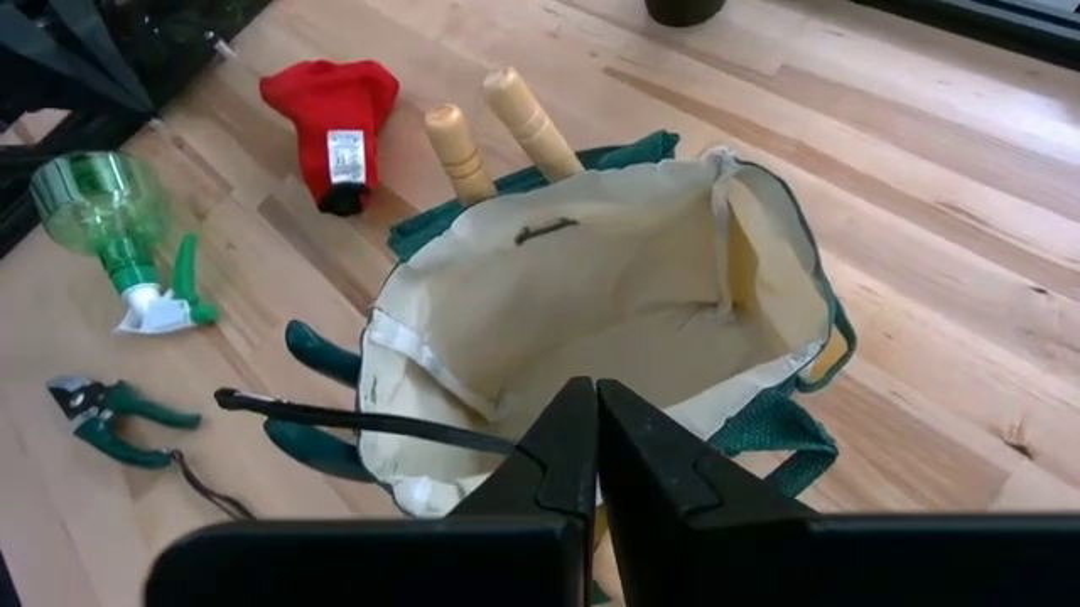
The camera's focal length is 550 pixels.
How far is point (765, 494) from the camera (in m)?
0.062
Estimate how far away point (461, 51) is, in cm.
49.2
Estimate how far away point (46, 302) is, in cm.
51.1
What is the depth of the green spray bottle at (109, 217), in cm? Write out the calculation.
Physical span ≈ 17.5 cm
Opposite edges: (69, 156), (183, 329)
Span in the image = √((183 − 69)² + (329 − 156)²) = 207 px
Distance from the camera = focal length × physical span / span in the image = 550 × 17.5 / 207 = 46.5 cm
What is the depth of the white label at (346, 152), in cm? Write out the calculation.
Physical span ≈ 3.8 cm
Opposite edges: (346, 130), (346, 181)
Span in the image = 181 − 130 = 51 px
Distance from the camera = focal length × physical span / span in the image = 550 × 3.8 / 51 = 41.0 cm
